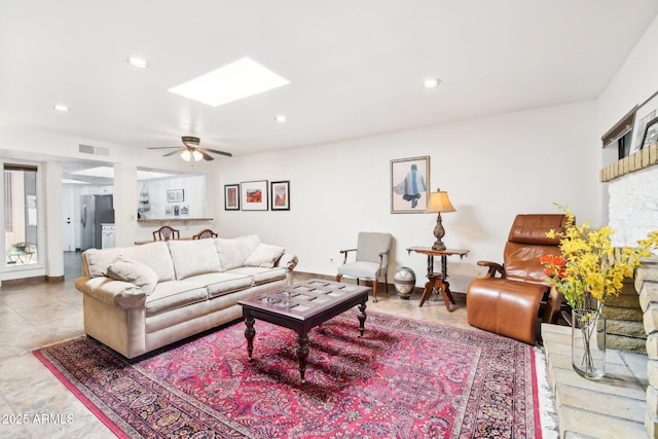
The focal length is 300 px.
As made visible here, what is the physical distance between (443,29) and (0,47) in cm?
323

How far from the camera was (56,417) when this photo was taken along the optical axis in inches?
68.3

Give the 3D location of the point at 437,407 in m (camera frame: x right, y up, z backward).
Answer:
(0.67, -1.15, -1.82)

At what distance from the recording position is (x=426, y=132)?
4289 millimetres

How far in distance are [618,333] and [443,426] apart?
113 centimetres

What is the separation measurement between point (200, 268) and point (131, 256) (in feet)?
2.44

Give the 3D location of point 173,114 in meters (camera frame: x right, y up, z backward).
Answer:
(-1.96, 1.32, -3.72)

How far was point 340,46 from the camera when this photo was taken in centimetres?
222

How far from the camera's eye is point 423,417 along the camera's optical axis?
1.73m

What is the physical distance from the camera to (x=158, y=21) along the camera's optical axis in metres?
1.92

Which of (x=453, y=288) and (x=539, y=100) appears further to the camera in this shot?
(x=453, y=288)

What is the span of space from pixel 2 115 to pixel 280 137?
348 cm

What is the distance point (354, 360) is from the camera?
7.82ft

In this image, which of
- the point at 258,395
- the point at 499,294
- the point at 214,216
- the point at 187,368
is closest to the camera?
the point at 258,395

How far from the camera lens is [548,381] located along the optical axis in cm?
205

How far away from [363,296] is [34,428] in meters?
2.34

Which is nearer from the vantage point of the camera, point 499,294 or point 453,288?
point 499,294

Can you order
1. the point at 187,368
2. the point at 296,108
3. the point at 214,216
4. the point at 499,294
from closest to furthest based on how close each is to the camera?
the point at 187,368, the point at 499,294, the point at 296,108, the point at 214,216

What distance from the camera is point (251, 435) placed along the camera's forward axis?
1591mm

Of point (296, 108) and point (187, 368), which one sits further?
point (296, 108)

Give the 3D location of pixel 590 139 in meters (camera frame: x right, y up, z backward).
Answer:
(2.95, 0.90, -3.35)

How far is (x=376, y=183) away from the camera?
187 inches

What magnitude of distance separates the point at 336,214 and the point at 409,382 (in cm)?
336
